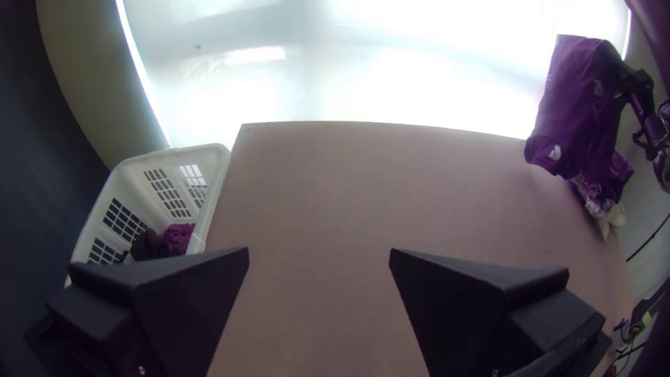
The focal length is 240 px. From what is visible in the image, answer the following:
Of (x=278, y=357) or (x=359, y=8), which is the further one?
(x=359, y=8)

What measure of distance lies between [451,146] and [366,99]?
277 mm

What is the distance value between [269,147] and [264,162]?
0.04 metres

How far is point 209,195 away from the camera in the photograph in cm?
39.5

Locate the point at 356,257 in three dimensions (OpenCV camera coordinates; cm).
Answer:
(5.8, 9.6, 34.5)

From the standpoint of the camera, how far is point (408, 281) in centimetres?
8.9

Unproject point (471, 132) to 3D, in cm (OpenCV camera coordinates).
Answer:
(40.9, -16.0, 53.5)

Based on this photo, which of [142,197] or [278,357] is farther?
[142,197]

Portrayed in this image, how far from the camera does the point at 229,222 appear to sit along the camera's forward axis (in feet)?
1.27

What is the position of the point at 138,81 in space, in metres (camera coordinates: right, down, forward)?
(-0.607, -0.378, 0.580)

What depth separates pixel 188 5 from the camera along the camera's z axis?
0.42m

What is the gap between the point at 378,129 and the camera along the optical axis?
533 millimetres

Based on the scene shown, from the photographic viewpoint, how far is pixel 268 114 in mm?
698

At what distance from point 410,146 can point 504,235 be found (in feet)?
0.91

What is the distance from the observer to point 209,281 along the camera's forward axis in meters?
0.07

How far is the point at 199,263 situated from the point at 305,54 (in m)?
0.61

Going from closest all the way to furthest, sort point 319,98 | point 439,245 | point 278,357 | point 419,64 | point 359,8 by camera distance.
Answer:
point 278,357, point 439,245, point 359,8, point 419,64, point 319,98

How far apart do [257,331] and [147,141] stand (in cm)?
89.1

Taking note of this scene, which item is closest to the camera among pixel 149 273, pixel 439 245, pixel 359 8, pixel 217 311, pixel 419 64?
pixel 149 273

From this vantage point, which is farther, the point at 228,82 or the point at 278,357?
the point at 228,82

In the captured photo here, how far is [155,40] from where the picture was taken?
47.9 cm

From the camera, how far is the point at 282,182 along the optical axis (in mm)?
440

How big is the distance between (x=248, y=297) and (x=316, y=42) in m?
0.57
